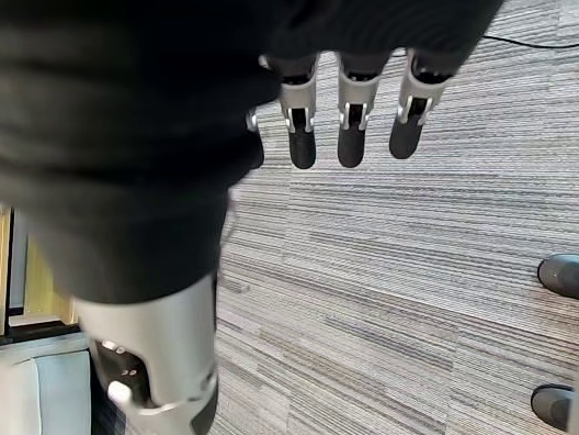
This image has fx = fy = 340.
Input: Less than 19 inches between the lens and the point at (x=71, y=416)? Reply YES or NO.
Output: NO
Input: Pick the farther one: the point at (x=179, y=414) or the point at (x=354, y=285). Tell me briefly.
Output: That would be the point at (x=354, y=285).
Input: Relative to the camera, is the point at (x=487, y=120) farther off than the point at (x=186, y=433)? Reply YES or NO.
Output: YES
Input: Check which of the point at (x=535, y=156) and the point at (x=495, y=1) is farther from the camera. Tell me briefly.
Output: Looks like the point at (x=535, y=156).
